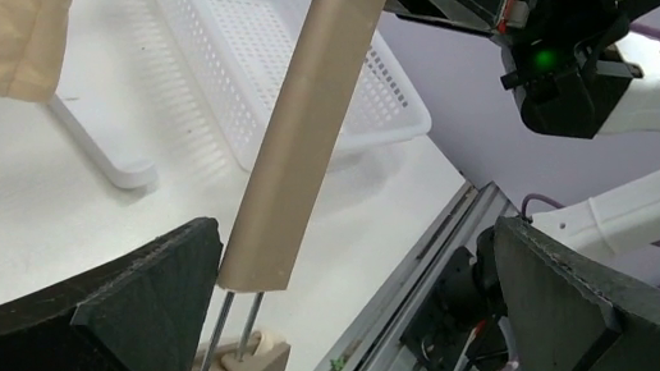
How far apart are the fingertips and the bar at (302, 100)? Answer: Looks like 42 millimeters.
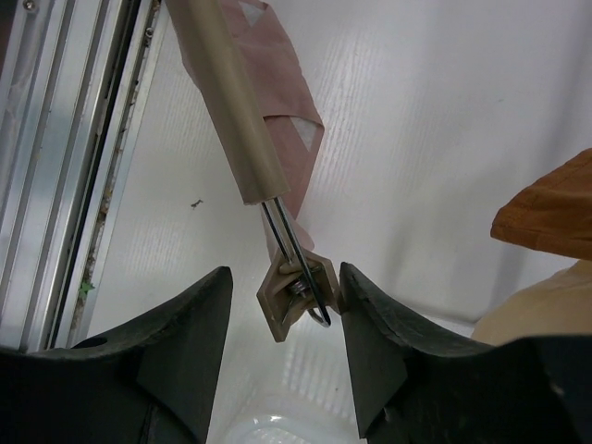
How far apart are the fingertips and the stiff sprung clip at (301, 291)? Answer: Looks like 12 millimeters.
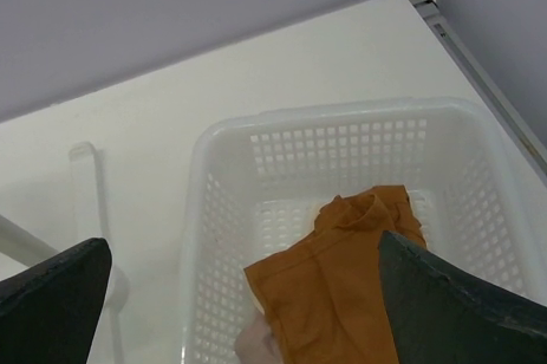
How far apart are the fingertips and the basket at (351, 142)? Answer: Looks like 313 millimeters.
